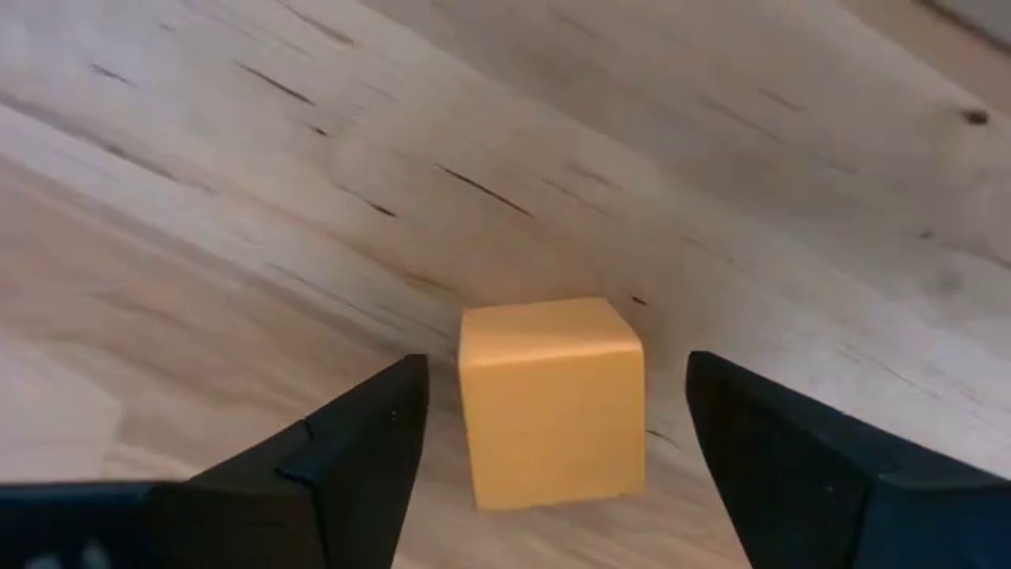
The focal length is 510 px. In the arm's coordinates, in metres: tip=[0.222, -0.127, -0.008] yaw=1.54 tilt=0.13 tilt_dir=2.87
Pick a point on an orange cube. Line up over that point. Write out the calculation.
Orange cube: at (553, 373)
Spot straight below the gripper: (565, 373)
Error right in the image ≈ -0.004 m
Error up in the image ≈ 0.009 m
Image right, in the arm's axes = (cos(yaw), sin(yaw)) = (cos(1.54), sin(1.54)) = (0.031, 1.000)
Image up, in the arm's axes = (-sin(yaw), cos(yaw)) = (-1.000, 0.031)
Move = error right × image right + error up × image up = -0.004 × (0.031, 1.000) + 0.009 × (-1.000, 0.031) = (-0.009, -0.004) m
Goal = tip + move = (0.222, -0.127) + (-0.009, -0.004) = (0.213, -0.131) m
Length of the move = √((-0.009)² + (-0.004)²) = 0.010 m
Lined up to begin with (within 0.02 m)? 0.010 < 0.02, so yes
